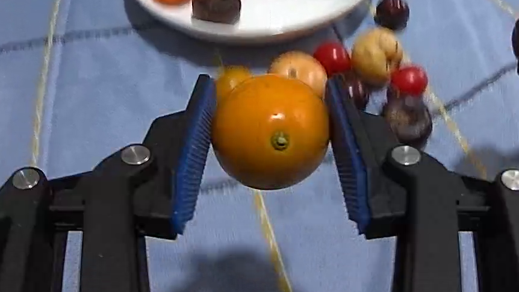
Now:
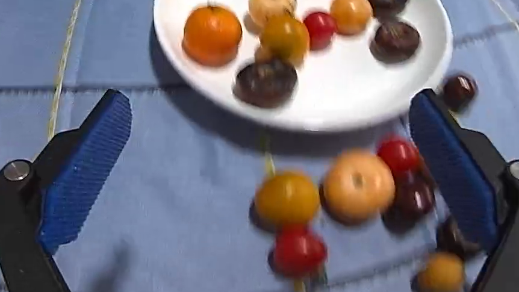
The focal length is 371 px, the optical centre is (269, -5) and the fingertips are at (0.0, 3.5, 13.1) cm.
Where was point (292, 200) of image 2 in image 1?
[236, 90]
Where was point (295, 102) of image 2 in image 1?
[242, 18]
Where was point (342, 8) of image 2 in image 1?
out of view
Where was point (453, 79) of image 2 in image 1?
[385, 0]
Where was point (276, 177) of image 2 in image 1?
[224, 77]
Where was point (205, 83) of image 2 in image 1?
[170, 18]
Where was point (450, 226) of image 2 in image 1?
[387, 109]
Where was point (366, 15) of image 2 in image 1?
out of view
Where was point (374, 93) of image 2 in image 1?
[310, 11]
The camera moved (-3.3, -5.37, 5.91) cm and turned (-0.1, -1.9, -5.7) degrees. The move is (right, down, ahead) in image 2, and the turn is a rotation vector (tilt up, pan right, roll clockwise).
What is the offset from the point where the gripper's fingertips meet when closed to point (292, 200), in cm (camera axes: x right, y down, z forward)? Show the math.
In image 1: (236, 90)
Lens distortion: too large to triangulate
Depth: about 18.0 cm
Right of the camera: about 1.3 cm
Down from the camera: about 11.2 cm
Offset = (right, down, depth) - fingertips = (1.3, 11.2, 18.0) - (0.0, 3.5, 13.1) = (1.3, 7.7, 4.9) cm
Is that point where the fingertips would close? no
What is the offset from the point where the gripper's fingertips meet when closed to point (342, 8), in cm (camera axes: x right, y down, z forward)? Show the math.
In image 1: out of view, so can't triangulate
Depth: about 31.3 cm
Right of the camera = (x - centre x) * depth / focal length = (342 - 269) * 31.3 / 371 = 6.2 cm
Down from the camera = (y - centre y) * depth / focal length = (8 - (-5)) * 31.3 / 371 = 1.1 cm
Offset = (right, down, depth) - fingertips = (6.2, 1.1, 31.3) - (0.0, 3.5, 13.1) = (6.2, -2.4, 18.2) cm
Is that point where the fingertips would close? no
